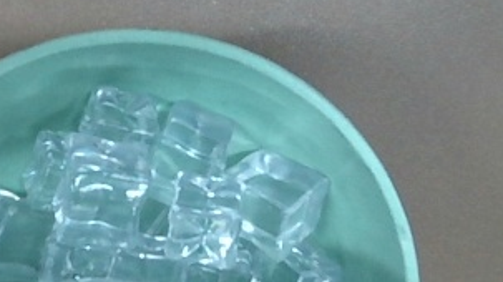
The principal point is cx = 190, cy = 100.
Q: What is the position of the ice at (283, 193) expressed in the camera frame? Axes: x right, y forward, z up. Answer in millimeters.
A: [26, 180, -26]
